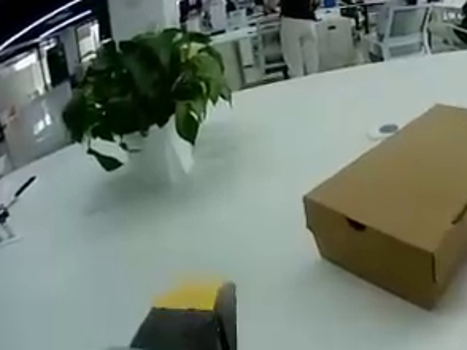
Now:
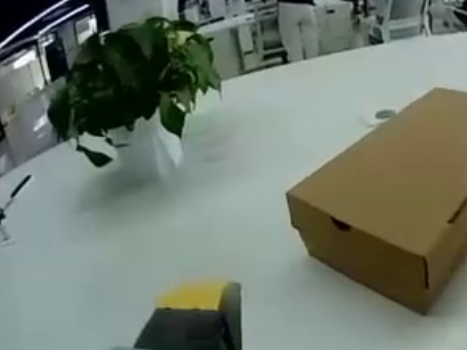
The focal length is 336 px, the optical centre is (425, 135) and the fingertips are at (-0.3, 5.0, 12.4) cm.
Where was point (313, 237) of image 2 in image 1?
[327, 239]
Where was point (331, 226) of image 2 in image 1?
[346, 227]
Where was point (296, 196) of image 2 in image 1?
[312, 199]
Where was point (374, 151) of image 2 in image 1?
[382, 161]
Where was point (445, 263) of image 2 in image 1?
[450, 261]
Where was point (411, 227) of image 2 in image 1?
[419, 226]
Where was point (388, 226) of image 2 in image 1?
[399, 226]
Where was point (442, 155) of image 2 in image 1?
[446, 164]
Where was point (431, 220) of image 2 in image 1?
[437, 220]
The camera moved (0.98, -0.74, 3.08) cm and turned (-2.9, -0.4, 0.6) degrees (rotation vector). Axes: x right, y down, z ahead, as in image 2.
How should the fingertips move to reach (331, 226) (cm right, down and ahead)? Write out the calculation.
Same point in image 1: (346, 227)
Lens distortion: too large to triangulate
Estimated depth ~ 28.0 cm
Right of the camera ~ -8.3 cm
Down from the camera ~ 8.0 cm
Offset = (right, down, depth) - fingertips = (-8.3, 8.0, 28.0) - (-0.3, 5.0, 12.4) = (-8.0, 3.0, 15.6) cm
Would closing now pinch that exact spot? no
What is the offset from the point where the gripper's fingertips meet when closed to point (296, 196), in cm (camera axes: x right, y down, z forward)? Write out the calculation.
Same point in image 1: (312, 199)
Lens distortion: too large to triangulate
Estimated depth ~ 29.3 cm
Right of the camera ~ -12.1 cm
Down from the camera ~ 5.7 cm
Offset = (right, down, depth) - fingertips = (-12.1, 5.7, 29.3) - (-0.3, 5.0, 12.4) = (-11.8, 0.7, 16.9) cm
Would closing now pinch that exact spot? no
